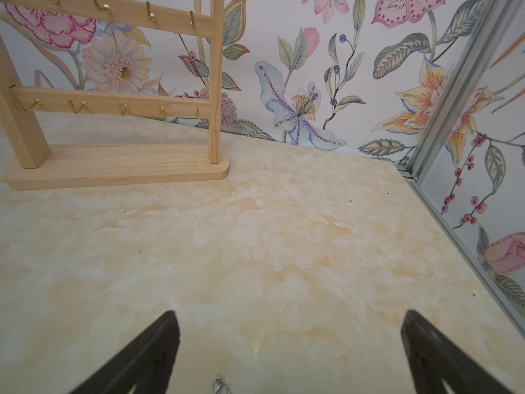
Where's the pale wooden jewelry display stand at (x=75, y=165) relative to the claw, left or right?
A) right
B) left
B) left
From the tips of the fingers, how far forward along the approach axis is the pale wooden jewelry display stand?
A) 98 millimeters
B) 204 millimeters
B) 204 millimeters
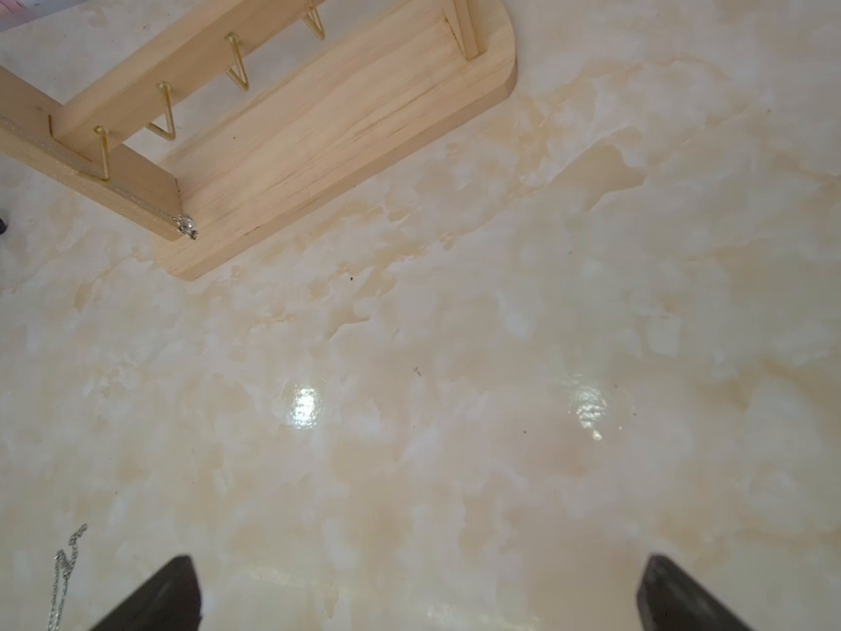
Where's the gold hook at (x=165, y=88) relative to the claw, left or right?
A) left
B) right
A) left
From the tips of the fingers, how far forward along the approach axis is the gold hook at (x=165, y=88)?
A) 171 millimeters
B) 254 millimeters
C) 566 millimeters
D) 379 millimeters
A) 171 millimeters
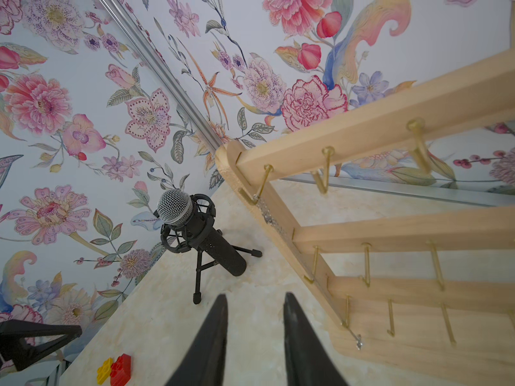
Where's the pale wooden jewelry display stand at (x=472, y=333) relative to the claw, left or right?
A) right
B) left
A) right
From the tips of the fingers, how far forward along the approach axis is the pale wooden jewelry display stand?
A) 70 millimeters
B) 135 millimeters
A) 70 millimeters
